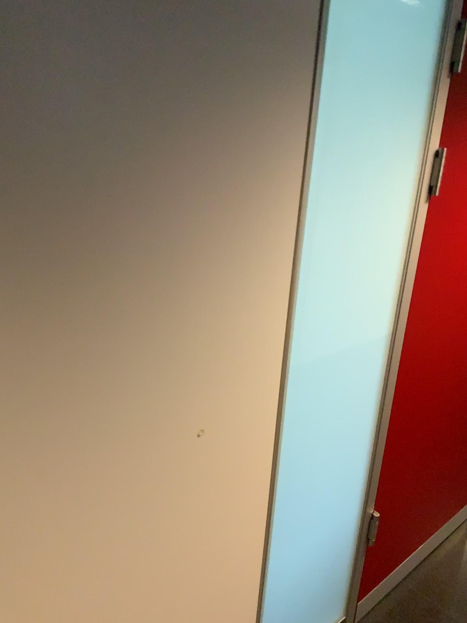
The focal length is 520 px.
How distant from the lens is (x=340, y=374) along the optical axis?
1.35 m

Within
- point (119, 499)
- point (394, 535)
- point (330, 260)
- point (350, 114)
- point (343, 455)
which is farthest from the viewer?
point (394, 535)

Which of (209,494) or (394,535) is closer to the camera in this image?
(209,494)

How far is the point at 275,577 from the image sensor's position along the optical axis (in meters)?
1.38

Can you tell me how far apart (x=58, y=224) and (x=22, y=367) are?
0.21 m

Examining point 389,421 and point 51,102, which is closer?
point 51,102

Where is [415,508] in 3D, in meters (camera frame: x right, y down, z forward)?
(0.71, 0.79, 2.00)

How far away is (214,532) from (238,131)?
2.78ft

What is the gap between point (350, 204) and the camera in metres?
1.18

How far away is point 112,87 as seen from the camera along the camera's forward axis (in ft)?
2.34

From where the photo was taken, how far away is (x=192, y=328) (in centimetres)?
94

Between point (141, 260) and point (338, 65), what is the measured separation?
570 millimetres

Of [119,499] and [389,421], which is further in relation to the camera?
[389,421]

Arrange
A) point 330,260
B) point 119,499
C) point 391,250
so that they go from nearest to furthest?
point 119,499, point 330,260, point 391,250

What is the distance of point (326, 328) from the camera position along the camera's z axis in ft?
4.08

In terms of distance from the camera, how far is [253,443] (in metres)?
1.16

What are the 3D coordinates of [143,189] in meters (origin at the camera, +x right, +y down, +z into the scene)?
(-0.14, -0.18, 0.79)

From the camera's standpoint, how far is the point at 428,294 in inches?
60.0

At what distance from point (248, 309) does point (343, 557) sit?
1077mm

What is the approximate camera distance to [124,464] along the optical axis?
92 cm

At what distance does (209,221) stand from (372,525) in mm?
1308

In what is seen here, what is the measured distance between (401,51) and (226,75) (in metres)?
0.54

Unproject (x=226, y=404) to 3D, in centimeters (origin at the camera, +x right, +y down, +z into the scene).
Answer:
(-1, 20, 106)
